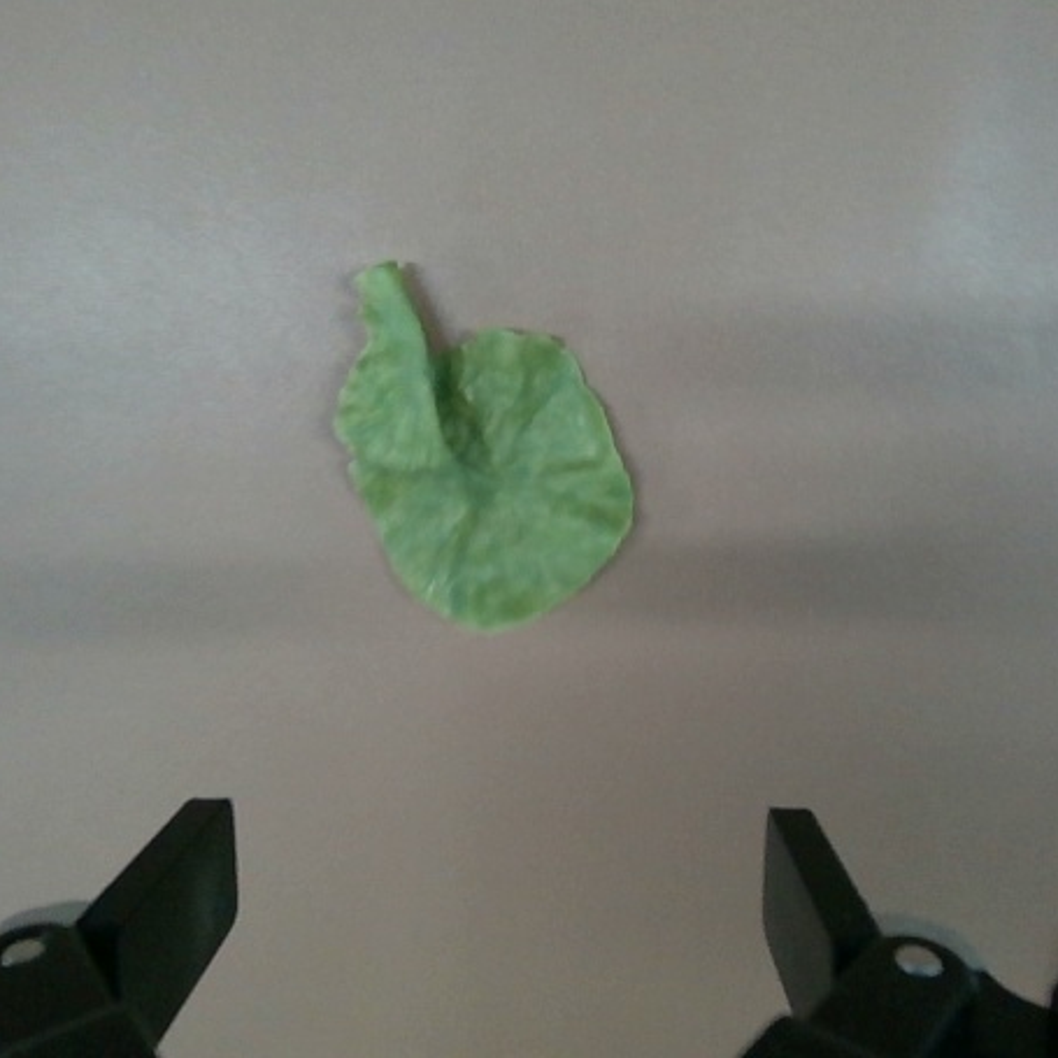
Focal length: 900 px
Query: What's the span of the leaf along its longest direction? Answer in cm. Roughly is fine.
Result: Roughly 14 cm.
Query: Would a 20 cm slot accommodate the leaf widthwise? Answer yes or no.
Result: Yes
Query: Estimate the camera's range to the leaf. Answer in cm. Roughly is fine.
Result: The depth is 35 cm.
